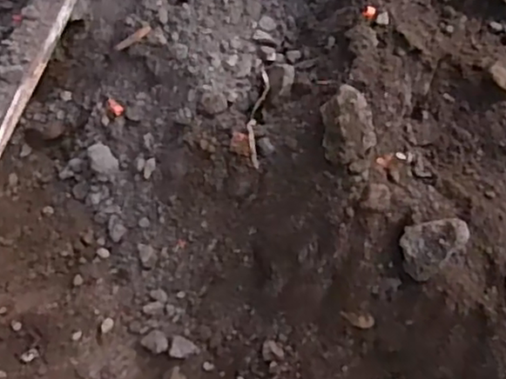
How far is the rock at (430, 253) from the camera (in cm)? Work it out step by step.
Edges: (399, 240), (468, 240)
True span ≈ 12.4 cm
Span in pixels = 468 - 399 = 69 px
Focal length ≈ 660 px
Depth = focal length * true span / span in pixels = 660 * 12.4 / 69 = 118.6 cm
